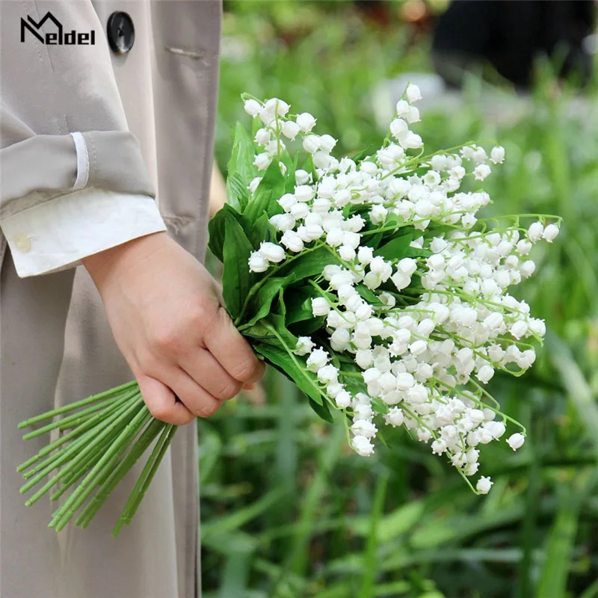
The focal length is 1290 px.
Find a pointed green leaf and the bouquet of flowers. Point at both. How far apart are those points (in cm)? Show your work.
Pointed green leaf: pixel (235, 266), depth ~ 81.6 cm
Bouquet of flowers: pixel (341, 301), depth ~ 77.1 cm
Gap in the image plane ~ 6.9 cm
Depth gap = 81.6 - 77.1 = 4.5 cm
Distance = sqrt(gap in the image plane**2 + depth gap**2) = sqrt(6.9**2 + 4.5**2) = 8.2 cm
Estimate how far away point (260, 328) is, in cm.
82.0
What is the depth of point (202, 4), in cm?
94.1
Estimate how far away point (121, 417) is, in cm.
85.8
